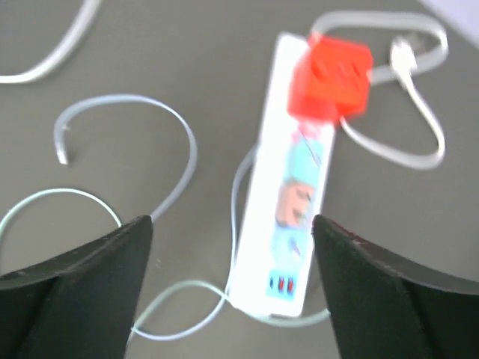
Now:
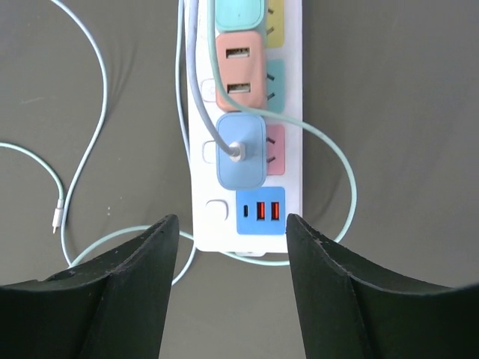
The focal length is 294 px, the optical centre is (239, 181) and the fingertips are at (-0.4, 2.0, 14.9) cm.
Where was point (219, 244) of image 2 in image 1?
[249, 302]
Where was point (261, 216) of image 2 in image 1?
[280, 288]
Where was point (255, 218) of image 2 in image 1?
[276, 288]
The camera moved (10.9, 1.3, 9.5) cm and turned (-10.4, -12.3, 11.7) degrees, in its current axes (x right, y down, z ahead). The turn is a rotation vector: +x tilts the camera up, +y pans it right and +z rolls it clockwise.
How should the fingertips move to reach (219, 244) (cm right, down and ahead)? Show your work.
In image 1: (249, 302)
Lens distortion: small
With the camera's turn undone = (249, 302) rotated by (10.4, 12.3, -11.7) degrees = (330, 236)
Parallax in x = 330 - 219 = 111 px
Pixels from centre = 330 - 239 = 91 px
Depth = (focal length * move right - pixels from centre * move ahead) / parallax = (294 * 10.9 - 91 * 9.5) / 111 = (3204.6 - 864.5) / 111 = 2340.1 / 111 = 21.1 cm
Right of the camera = (x - centre x) * depth / focal length = (219 - 239) * 21.1 / 294 = -1.4 cm
Down from the camera = (y - centre y) * depth / focal length = (244 - 181) * 21.1 / 294 = 4.5 cm
From the fingertips = (right, down, depth) - fingertips = (-1.4, 4.5, 21.1) - (-0.4, 2.0, 14.9) = (-1.0, 2.5, 6.2) cm
Would the fingertips close on that exact spot? no
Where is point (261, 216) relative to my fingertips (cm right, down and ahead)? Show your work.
In image 1: (280, 288)
Lens distortion: small
With the camera's turn undone = (280, 288) rotated by (10.4, 12.3, -11.7) degrees = (360, 218)
Parallax in x = 360 - 261 = 99 px
Pixels from centre = 360 - 239 = 121 px
Depth = (focal length * move right - pixels from centre * move ahead) / parallax = (294 * 10.9 - 121 * 9.5) / 99 = (3204.6 - 1149.5) / 99 = 2055.1 / 99 = 20.8 cm
Right of the camera = (x - centre x) * depth / focal length = (261 - 239) * 20.8 / 294 = 1.6 cm
Down from the camera = (y - centre y) * depth / focal length = (216 - 181) * 20.8 / 294 = 2.5 cm
From the fingertips = (right, down, depth) - fingertips = (1.6, 2.5, 20.8) - (-0.4, 2.0, 14.9) = (2.0, 0.5, 5.9) cm
Would the fingertips close on that exact spot? no
